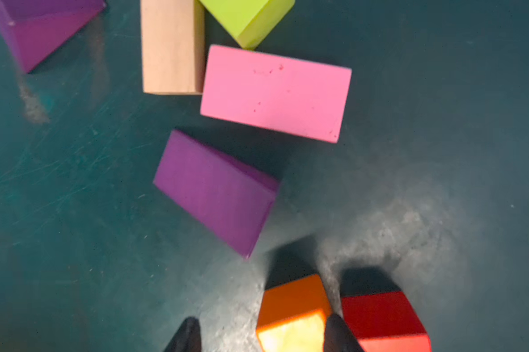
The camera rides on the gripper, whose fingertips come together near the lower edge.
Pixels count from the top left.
Input: In the wrist cam view, is the oblong brick up or down from where the gripper points, and by how much (mm)? No need to be exact. Leave out the unit. Count up as positive.
Output: 21
Input: Could you work out how far sideways the hand has to go to line up with the oblong brick (mm)? No need to be exact. Leave out the unit. Positive means left.
Output: 18
Input: How far forward until the jaws are level with the oblong brick (mm)? No need to be exact. Leave out the unit.
Output: 51
